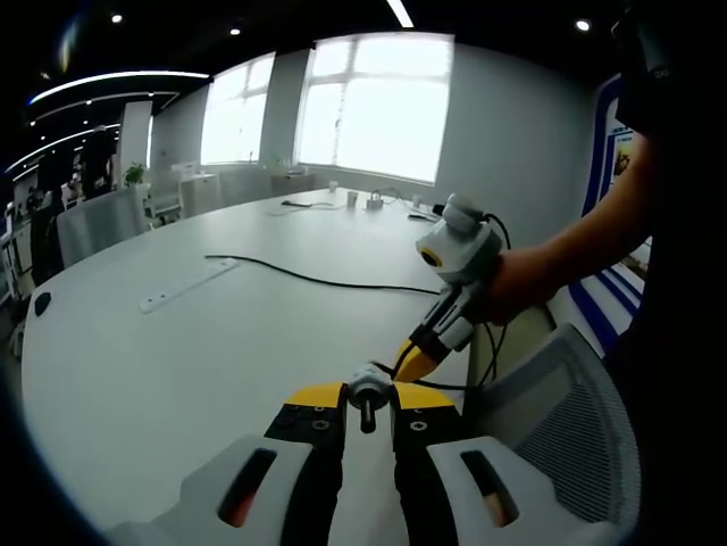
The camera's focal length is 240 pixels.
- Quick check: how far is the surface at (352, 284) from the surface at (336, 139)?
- Approx. 2.60 meters
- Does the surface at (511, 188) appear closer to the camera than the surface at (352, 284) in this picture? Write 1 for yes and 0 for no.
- 0
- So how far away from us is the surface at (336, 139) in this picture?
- Approx. 2.54 meters
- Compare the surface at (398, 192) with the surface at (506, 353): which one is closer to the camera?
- The surface at (506, 353)
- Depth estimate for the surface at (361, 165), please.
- Approx. 2.55 meters
